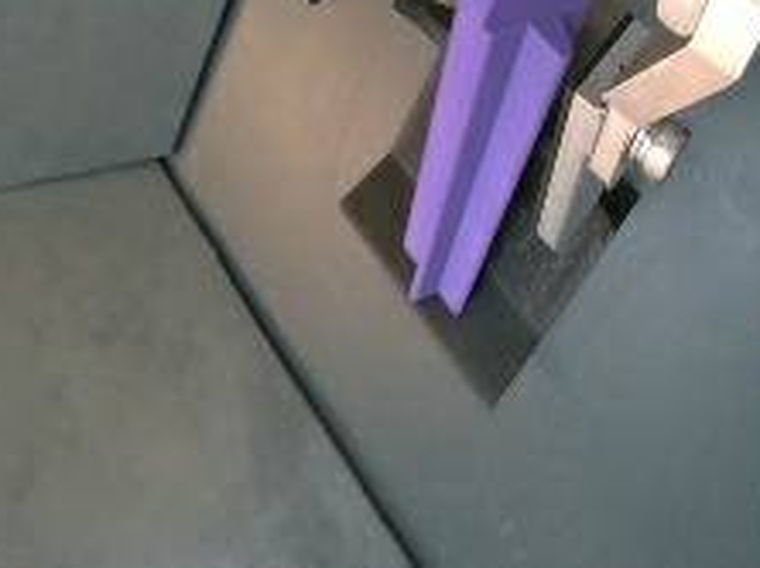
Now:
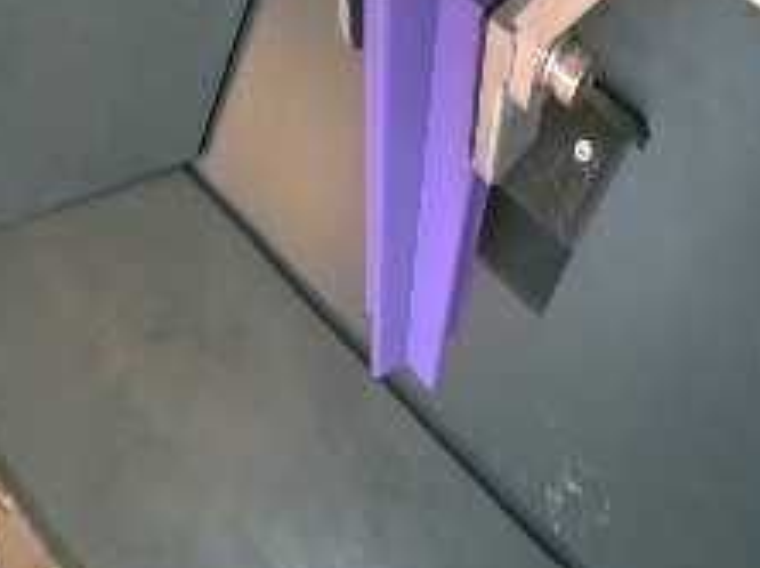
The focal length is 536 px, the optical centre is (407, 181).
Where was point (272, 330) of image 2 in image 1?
[221, 353]
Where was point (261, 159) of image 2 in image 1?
[232, 167]
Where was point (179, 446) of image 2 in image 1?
[106, 459]
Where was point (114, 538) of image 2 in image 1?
[24, 545]
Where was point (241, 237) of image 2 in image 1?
[205, 247]
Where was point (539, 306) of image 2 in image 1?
[490, 397]
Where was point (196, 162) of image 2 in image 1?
[172, 158]
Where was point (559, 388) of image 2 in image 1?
[517, 493]
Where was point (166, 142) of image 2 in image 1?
[141, 133]
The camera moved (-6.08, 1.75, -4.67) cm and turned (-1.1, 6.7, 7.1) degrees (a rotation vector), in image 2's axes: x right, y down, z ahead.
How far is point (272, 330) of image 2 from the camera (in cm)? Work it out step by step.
In image 1: (221, 353)
Lens distortion: small, but non-square pixels can throw off triangulation
Depth ≈ 41.4 cm
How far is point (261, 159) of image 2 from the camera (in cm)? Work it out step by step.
In image 1: (232, 167)
Lens distortion: small
With the camera's turn undone = (232, 167) rotated by (1.1, -6.7, -7.1) degrees = (159, 183)
Shift in x = 159 - 261 = -102 px
Pixels from centre = 159 - 407 = -248 px
Depth = (focal length * move right - pixels from centre * move ahead) / shift = (536 * (-6.08) - (-248) * (-4.67)) / (-102) = (-3258.88 - 1158.16) / (-102) = -4417.04 / (-102) = 43.3 cm
